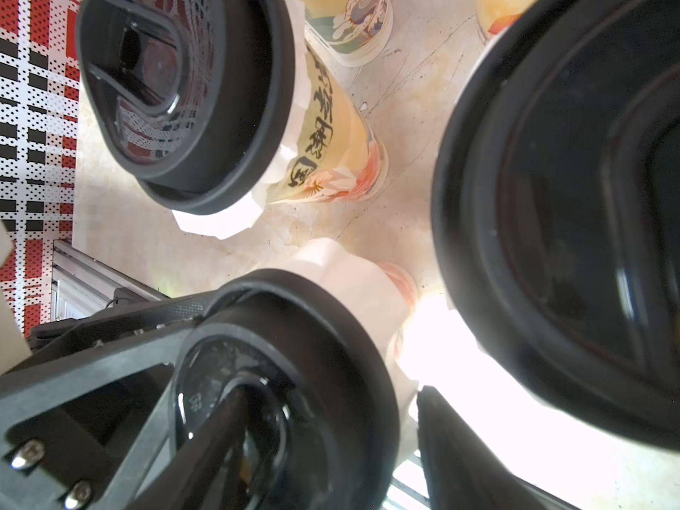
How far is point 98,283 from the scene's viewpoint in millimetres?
407

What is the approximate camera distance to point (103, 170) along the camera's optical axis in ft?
1.270

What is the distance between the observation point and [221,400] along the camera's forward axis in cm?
8.8

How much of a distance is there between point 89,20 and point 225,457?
0.412ft

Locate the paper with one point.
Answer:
[359,273]

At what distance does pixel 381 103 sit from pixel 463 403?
0.770ft

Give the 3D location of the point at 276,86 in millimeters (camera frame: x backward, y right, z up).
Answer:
(-85, -19, 47)

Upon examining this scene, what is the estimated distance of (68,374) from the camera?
0.093m

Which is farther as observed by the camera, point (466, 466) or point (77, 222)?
point (77, 222)

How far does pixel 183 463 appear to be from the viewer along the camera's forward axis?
0.064 metres

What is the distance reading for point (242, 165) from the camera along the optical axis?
91mm

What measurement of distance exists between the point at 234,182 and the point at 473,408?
238 millimetres

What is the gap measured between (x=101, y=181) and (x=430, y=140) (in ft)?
1.454

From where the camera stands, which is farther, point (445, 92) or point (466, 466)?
point (445, 92)

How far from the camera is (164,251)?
351 millimetres

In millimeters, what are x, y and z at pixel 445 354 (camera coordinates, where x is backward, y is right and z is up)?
(-234, 85, -74)

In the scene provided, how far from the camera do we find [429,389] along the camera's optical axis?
0.300ft

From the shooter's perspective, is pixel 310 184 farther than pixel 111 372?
Yes
